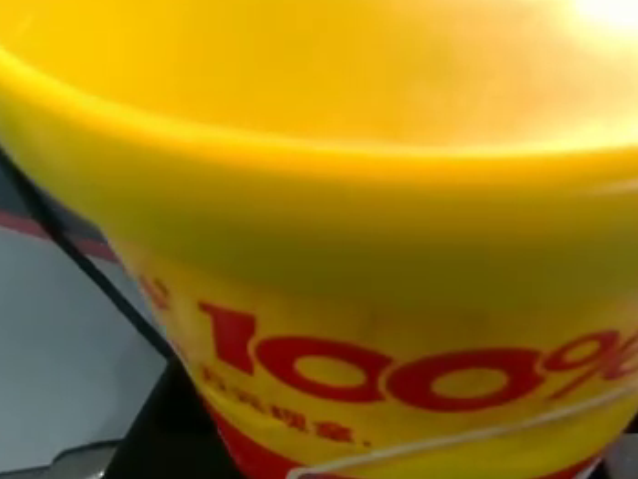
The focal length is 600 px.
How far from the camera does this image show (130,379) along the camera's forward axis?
1044mm

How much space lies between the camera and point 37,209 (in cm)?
106.3

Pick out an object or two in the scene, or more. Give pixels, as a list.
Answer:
- can (395,293)

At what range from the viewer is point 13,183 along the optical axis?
109.0 cm

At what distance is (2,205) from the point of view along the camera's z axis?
1.067 m

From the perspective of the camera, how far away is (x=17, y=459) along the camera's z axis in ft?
3.391

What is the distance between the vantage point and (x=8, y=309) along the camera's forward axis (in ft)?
3.660
